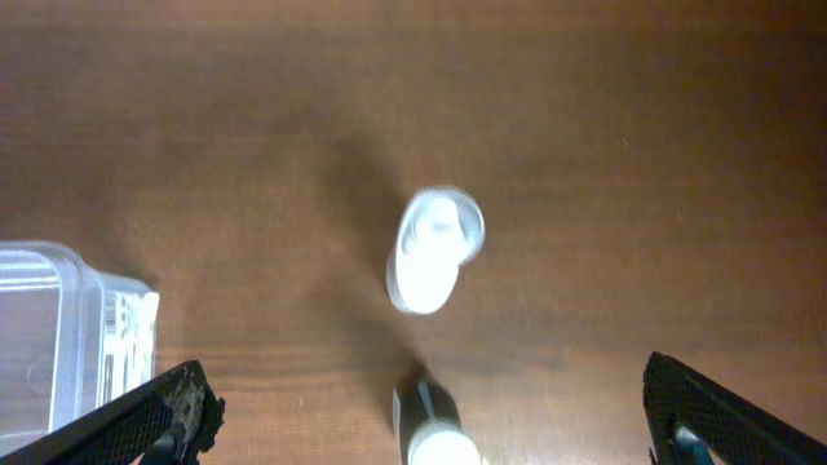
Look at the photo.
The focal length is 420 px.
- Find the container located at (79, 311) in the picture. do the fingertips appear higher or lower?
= Lower
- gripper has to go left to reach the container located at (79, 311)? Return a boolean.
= True
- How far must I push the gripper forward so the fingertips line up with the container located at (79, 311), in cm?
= 8.1
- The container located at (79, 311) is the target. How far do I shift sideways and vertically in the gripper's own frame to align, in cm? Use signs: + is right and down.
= (-14.8, 3.9)
